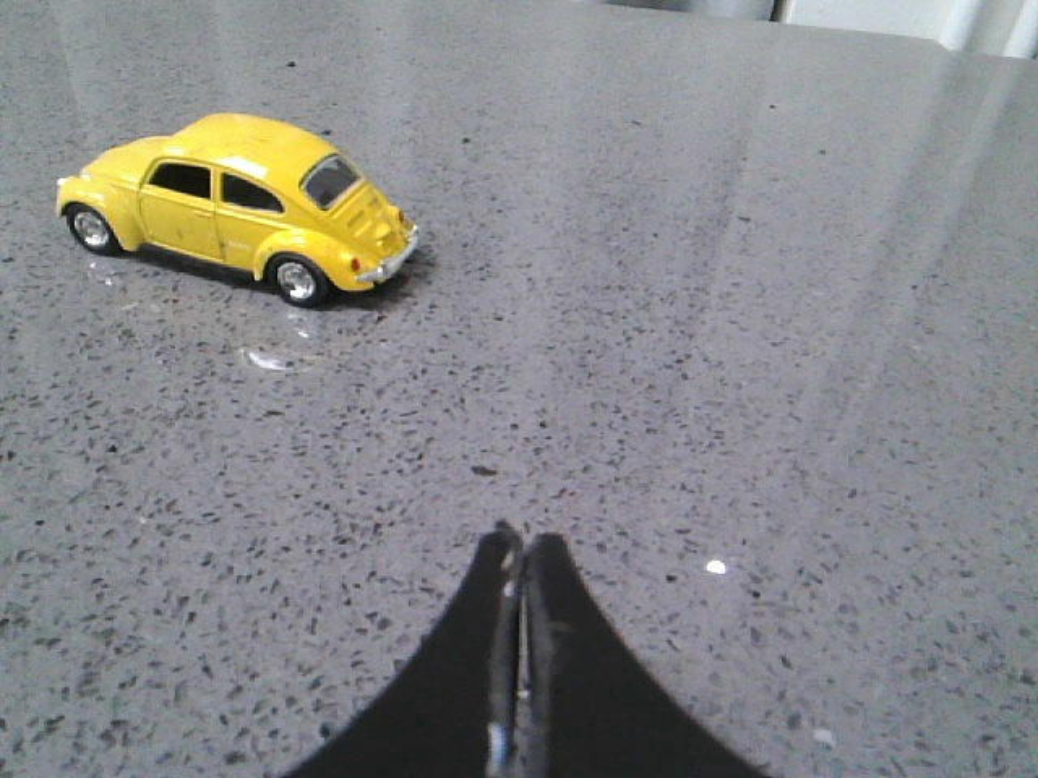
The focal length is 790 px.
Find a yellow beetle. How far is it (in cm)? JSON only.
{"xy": [247, 193], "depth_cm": 23.0}
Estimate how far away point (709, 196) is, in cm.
33.0
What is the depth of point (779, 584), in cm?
17.2
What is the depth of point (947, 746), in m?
0.146
